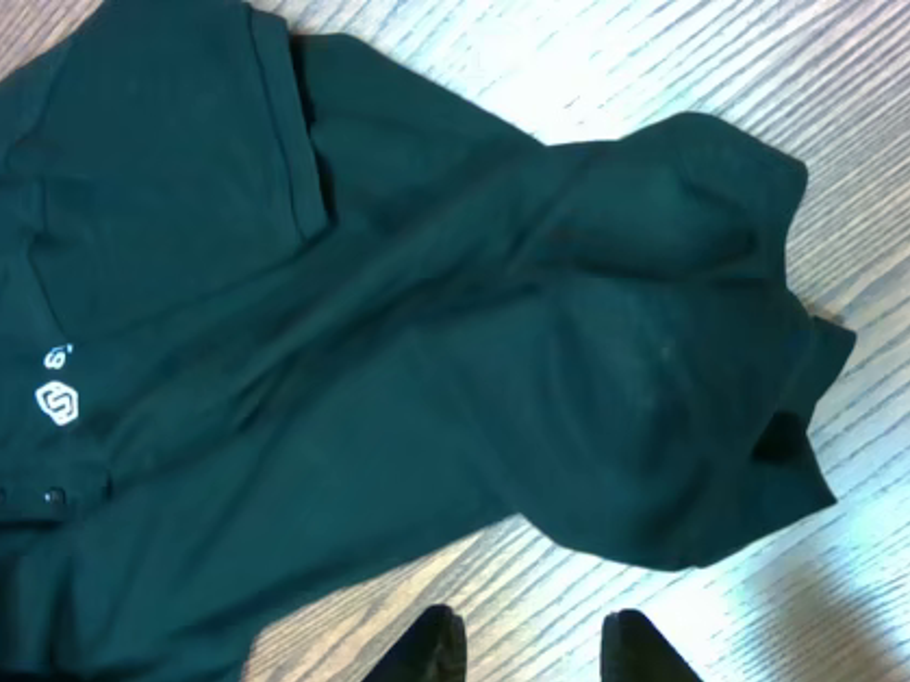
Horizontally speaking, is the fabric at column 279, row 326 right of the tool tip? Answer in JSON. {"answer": false}
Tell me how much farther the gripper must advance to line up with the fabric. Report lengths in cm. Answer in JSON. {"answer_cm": 25.7}
